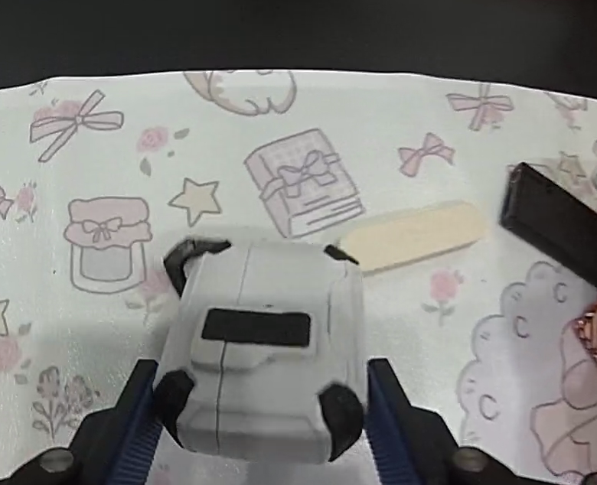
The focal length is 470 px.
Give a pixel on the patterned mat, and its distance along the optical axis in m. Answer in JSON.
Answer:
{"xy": [21, 232], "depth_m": 0.150}

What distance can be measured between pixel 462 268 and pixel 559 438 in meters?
0.08

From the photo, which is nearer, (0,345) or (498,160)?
(0,345)

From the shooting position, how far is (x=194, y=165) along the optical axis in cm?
17.2

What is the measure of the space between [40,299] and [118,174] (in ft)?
0.18

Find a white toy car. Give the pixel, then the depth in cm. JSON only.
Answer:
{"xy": [262, 354], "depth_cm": 9.5}

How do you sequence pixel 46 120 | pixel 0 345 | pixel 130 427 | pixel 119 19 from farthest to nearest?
pixel 119 19 > pixel 46 120 > pixel 0 345 > pixel 130 427

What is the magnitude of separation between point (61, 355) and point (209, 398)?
0.08 metres

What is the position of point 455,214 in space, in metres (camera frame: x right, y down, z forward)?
(0.060, -0.011, 0.175)

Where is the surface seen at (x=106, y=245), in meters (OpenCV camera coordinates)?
(-0.066, 0.001, 0.154)

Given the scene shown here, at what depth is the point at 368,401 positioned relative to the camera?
10.7 cm

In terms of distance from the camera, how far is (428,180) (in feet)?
0.62

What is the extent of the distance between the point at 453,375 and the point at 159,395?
0.355 ft

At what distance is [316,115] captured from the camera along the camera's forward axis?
0.19m

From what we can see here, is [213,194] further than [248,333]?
Yes

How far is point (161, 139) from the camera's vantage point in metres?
0.17

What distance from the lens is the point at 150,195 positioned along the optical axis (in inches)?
6.47

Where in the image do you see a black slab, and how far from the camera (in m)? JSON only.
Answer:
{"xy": [558, 223], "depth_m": 0.182}

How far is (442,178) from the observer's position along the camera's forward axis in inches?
7.46

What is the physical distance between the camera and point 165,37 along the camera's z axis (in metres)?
0.19
